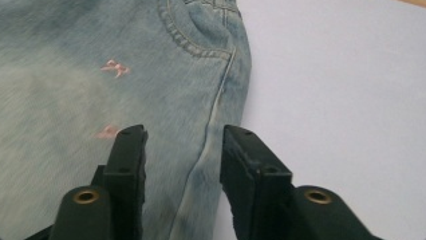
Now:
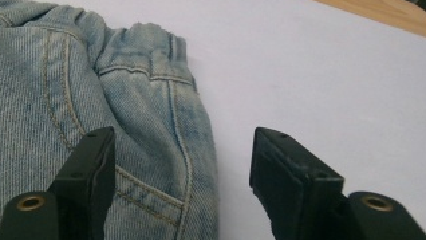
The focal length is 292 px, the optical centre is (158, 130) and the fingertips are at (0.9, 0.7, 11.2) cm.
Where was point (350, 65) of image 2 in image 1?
[375, 22]
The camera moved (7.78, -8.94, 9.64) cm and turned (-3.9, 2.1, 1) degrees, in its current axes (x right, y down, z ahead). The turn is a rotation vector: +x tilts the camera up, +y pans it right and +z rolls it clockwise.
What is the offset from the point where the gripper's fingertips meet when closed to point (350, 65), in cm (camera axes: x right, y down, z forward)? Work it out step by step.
In image 1: (375, 22)
Lens distortion: small
Without the rotation = (375, 22) rotated by (3.9, -2.1, -1) degrees = (363, -2)
Parallax in y = -2 − 65 = -67 px
Pixels from centre = -2 − 130 = -132 px
Depth = (focal length × move down − pixels from centre × move ahead) / parallax = (292 × (-8.94) − (-132) × 9.64) / (-67) = (-2610.48 − (-1272.48)) / (-67) = -1338 / (-67) = 20.0 cm
Right of the camera = (x − centre x) × depth / focal length = (350 − 158) × 20.0 / 292 = 13.2 cm
Down from the camera = (y − centre y) × depth / focal length = (65 − 130) × 20.0 / 292 = -4.5 cm
Offset = (right, down, depth) − fingertips = (13.2, -4.5, 20.0) − (0.9, 0.7, 11.2) = (12.3, -5.2, 8.8) cm
Between the fingers? no
